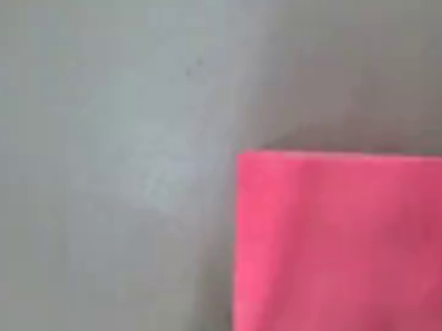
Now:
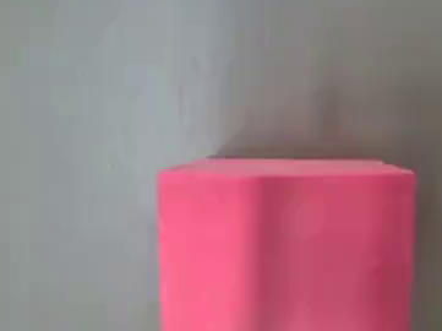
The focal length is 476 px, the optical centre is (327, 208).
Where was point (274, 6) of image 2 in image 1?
out of view
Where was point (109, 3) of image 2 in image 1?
out of view
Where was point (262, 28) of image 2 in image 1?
out of view
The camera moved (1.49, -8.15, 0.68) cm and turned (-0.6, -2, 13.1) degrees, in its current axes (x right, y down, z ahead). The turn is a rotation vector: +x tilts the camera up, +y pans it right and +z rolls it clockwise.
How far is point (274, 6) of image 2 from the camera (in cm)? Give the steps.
Same point in image 1: out of view, so can't triangulate
Depth ≈ 16.4 cm
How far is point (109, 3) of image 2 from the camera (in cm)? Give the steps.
Same point in image 1: out of view, so can't triangulate
Depth ≈ 16.0 cm
